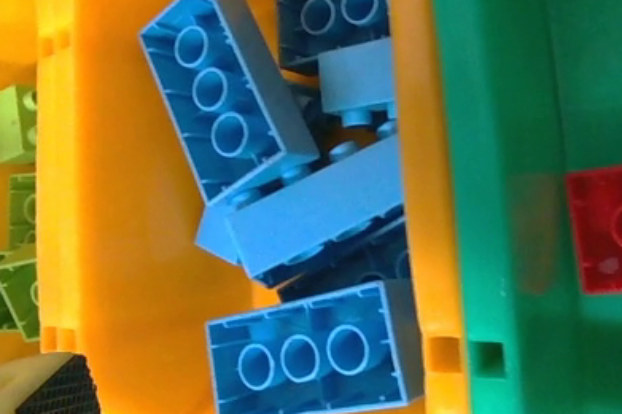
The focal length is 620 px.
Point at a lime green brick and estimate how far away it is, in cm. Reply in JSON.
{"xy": [11, 105], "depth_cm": 26.8}
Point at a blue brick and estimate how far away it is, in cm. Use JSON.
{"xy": [355, 74], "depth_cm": 18.8}
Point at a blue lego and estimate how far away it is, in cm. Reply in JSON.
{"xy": [338, 352], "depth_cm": 16.9}
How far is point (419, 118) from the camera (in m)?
0.130
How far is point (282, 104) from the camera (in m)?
0.181
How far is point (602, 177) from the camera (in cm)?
16.0
